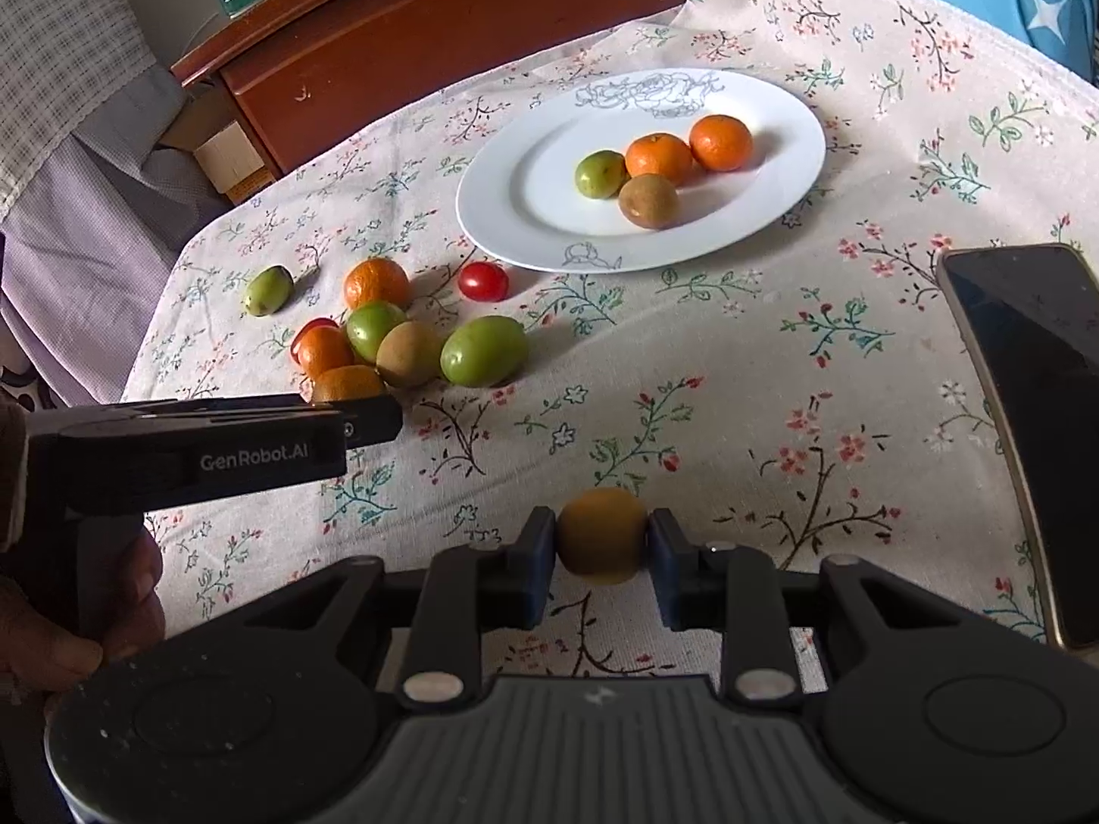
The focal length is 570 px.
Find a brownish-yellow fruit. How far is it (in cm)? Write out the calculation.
Pixel: (599, 527)
Edges: (597, 582), (604, 488)
Span in the image = sqrt((604 - 597)^2 + (582 - 488)^2) = 94 px
Actual span: about 2.4 cm
Depth = focal length * actual span / span in the image = 570 * 2.4 / 94 = 14.6 cm
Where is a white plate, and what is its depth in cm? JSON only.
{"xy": [523, 209], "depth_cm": 28.9}
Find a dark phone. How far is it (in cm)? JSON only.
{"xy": [1032, 369], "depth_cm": 15.6}
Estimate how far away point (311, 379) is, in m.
0.249
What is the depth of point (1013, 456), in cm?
14.5
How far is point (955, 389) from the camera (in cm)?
17.1
